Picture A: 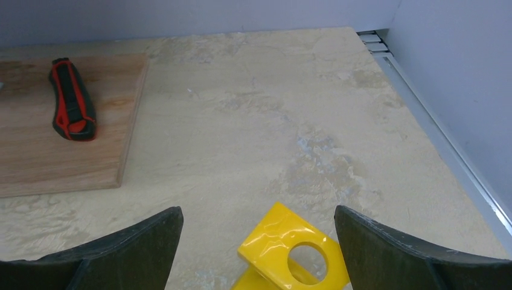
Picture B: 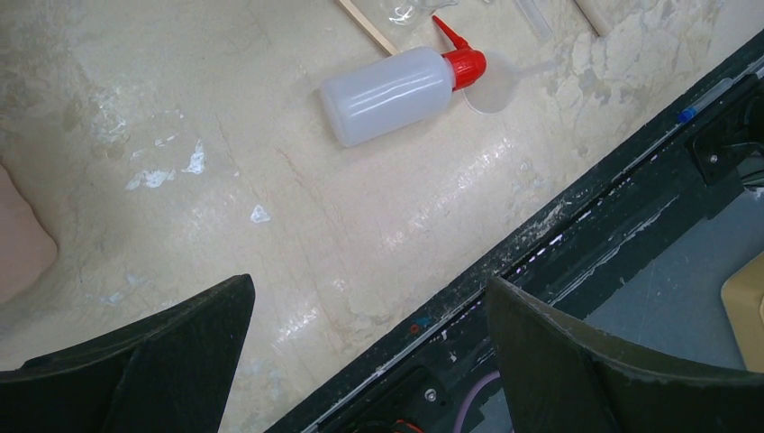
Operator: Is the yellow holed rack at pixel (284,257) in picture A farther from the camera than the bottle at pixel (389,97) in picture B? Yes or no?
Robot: no
